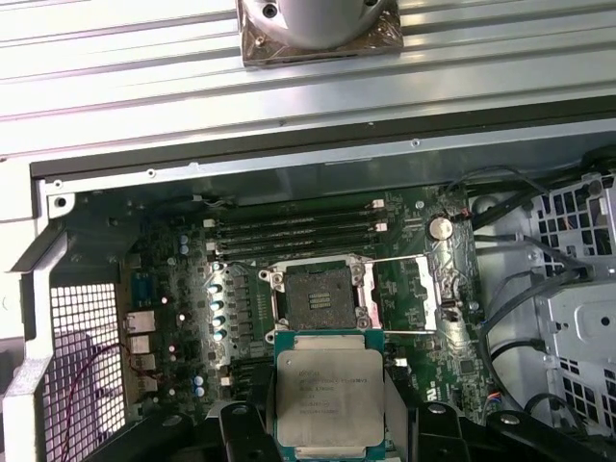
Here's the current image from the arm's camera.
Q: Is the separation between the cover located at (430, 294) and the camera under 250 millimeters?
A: No.
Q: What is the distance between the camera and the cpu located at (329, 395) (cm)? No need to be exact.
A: ~15 centimeters.
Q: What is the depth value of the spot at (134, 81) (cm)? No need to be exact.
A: ~38 centimeters.
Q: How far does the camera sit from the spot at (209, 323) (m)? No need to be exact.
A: ~0.34 meters.
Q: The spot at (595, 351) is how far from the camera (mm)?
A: ~251 millimeters.
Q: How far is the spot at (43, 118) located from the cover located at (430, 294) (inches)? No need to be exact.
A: ~16 inches.
